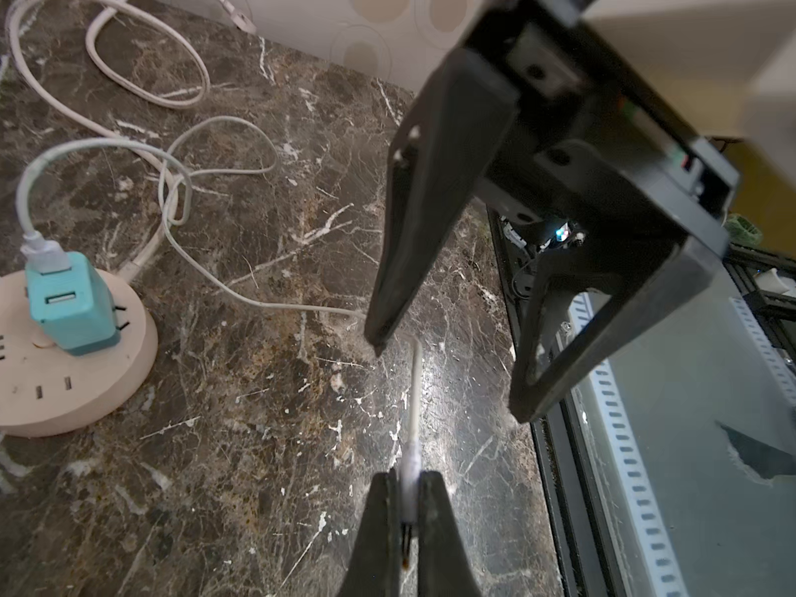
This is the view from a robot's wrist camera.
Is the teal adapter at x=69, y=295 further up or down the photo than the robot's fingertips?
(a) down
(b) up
b
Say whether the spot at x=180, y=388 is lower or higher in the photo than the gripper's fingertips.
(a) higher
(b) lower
a
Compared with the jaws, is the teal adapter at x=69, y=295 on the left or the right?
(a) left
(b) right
a
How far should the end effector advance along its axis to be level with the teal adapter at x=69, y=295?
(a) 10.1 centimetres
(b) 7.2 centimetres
a
